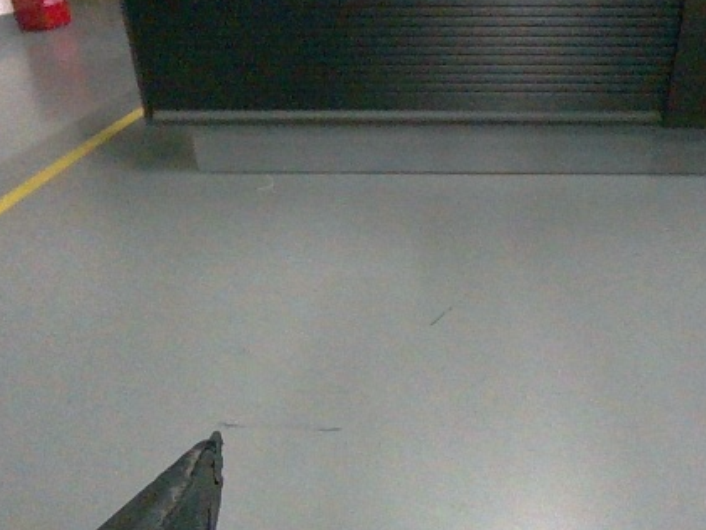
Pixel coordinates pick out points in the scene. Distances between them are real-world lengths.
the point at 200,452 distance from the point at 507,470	83.8 centimetres
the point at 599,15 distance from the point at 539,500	127.4 centimetres
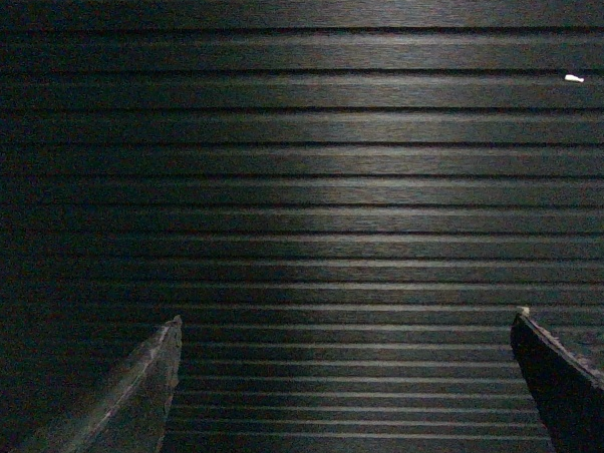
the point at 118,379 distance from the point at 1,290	33.7 centimetres
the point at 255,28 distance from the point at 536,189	21.3 centimetres
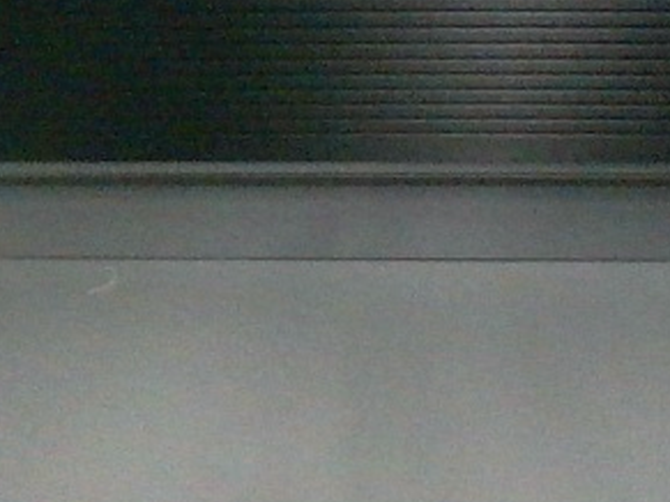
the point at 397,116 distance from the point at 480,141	13.7 centimetres
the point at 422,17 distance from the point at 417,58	6.0 centimetres
